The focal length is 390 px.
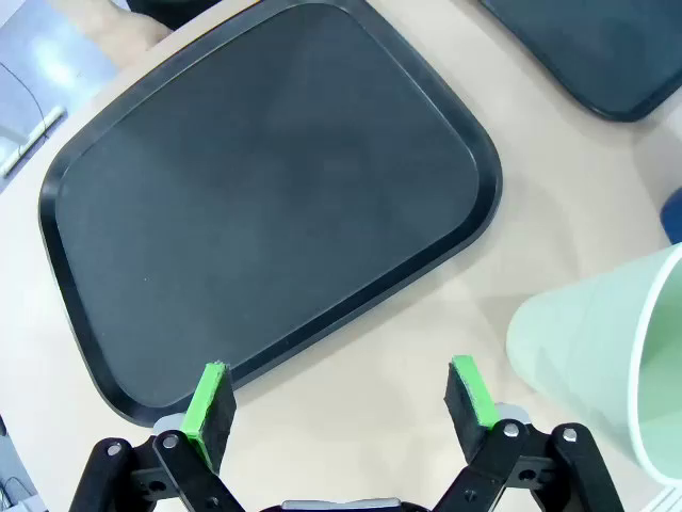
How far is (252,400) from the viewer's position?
0.831ft

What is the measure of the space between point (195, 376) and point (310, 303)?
3.96 inches

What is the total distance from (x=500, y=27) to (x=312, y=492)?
0.399 meters

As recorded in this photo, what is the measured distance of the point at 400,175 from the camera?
25.8 cm

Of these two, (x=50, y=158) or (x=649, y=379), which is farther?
(x=50, y=158)

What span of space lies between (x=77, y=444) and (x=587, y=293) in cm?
39.4

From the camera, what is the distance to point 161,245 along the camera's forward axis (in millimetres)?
271

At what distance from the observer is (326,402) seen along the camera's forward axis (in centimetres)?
24.8

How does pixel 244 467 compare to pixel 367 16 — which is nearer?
pixel 244 467

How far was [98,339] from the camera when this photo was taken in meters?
0.269

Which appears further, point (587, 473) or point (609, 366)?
point (609, 366)

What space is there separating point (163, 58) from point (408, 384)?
347 mm

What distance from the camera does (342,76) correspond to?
0.892ft

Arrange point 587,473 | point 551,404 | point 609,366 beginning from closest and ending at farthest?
1. point 587,473
2. point 609,366
3. point 551,404

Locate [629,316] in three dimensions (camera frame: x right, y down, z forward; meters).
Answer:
(0.089, 0.016, 0.094)

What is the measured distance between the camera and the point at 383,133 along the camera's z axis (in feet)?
0.862

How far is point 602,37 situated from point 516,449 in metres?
0.369

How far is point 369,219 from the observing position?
256mm

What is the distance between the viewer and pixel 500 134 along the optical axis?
257 millimetres

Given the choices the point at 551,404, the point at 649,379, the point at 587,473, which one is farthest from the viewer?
the point at 551,404

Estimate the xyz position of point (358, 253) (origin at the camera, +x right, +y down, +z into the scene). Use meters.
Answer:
(0.013, -0.007, 0.254)

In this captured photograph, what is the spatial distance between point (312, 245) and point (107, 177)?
7.65 inches

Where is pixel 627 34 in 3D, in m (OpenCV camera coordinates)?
(0.284, -0.226, 0.251)
